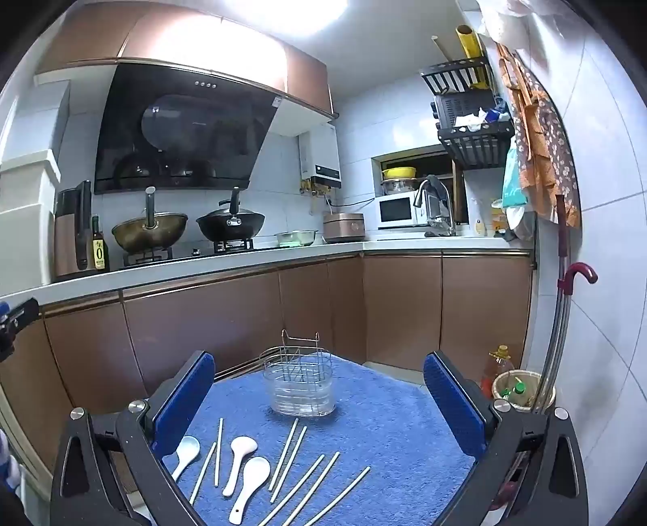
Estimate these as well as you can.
Hey, which is nearer the camera, the point at x=145, y=313 or the point at x=455, y=304?
The point at x=145, y=313.

Which is the far one, the point at x=246, y=143 or the point at x=498, y=364?
The point at x=246, y=143.

I'm trying to tell which is farther from the camera, the point at x=155, y=348 or the point at x=322, y=211.
The point at x=322, y=211.

distance from the point at x=246, y=143 to the point at x=155, y=348, in mm?
~1058 millimeters.

